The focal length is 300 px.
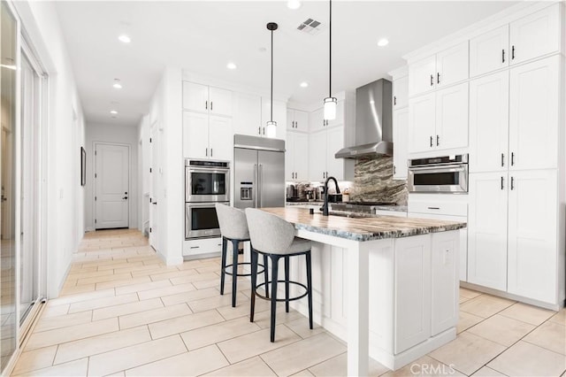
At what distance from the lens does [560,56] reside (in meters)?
2.59

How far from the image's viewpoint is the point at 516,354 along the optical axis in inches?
76.1

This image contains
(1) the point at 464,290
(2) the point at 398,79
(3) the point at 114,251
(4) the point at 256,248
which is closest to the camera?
(4) the point at 256,248

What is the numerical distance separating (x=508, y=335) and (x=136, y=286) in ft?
11.2

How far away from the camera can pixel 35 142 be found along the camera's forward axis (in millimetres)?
2674

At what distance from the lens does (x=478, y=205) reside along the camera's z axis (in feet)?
10.2

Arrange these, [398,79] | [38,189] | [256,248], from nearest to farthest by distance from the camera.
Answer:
[256,248] < [38,189] < [398,79]

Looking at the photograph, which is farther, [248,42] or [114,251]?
[114,251]

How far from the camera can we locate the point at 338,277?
211 cm

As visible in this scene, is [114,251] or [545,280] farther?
[114,251]

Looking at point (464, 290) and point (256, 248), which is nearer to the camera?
point (256, 248)

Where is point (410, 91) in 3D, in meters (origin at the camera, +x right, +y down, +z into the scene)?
(1.60, -1.22, 3.78)

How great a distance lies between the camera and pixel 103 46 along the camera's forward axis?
3.60 meters

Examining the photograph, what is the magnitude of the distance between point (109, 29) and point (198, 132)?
5.34ft

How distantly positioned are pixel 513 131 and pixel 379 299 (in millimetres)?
2262

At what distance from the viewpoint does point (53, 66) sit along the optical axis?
9.16ft

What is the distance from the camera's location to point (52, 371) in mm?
1745

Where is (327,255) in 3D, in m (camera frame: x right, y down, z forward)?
(0.33, 0.49, 2.21)

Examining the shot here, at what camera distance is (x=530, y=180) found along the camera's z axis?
273cm

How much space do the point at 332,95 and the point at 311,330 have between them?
437 centimetres

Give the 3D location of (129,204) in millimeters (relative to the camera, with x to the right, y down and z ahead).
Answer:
(-4141, 442, 8117)

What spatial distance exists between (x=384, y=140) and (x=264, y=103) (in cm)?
208

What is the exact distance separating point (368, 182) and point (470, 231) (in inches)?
85.6
